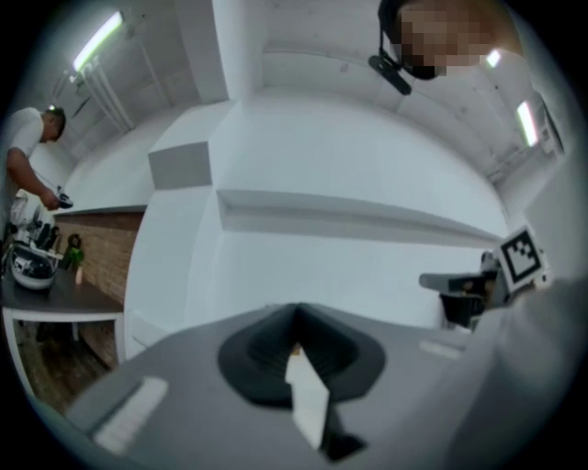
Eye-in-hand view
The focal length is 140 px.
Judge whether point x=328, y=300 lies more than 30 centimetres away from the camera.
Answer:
Yes
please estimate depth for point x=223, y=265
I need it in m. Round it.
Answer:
0.62 metres
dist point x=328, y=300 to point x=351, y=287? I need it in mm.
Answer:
135 millimetres
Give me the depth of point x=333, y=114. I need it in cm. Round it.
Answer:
93 centimetres
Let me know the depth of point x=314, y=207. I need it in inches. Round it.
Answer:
29 inches
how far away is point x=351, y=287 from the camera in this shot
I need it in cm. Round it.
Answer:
64 centimetres
